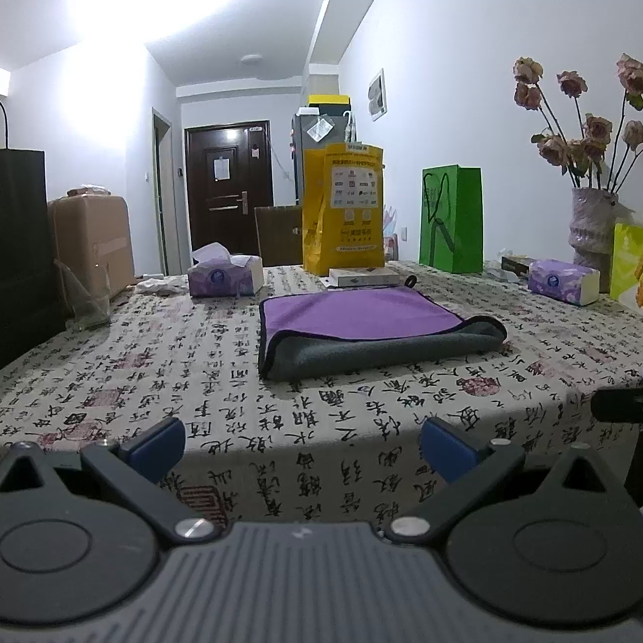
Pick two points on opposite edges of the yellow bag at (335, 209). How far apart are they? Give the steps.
Actual size ≈ 19.1 cm
Opposite edges: (302, 210), (382, 208)
Size in the image = √((382 − 302)² + (210 − 208)²) = 80 px
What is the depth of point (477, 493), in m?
0.067
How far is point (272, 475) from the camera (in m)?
0.264
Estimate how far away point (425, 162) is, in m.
1.778
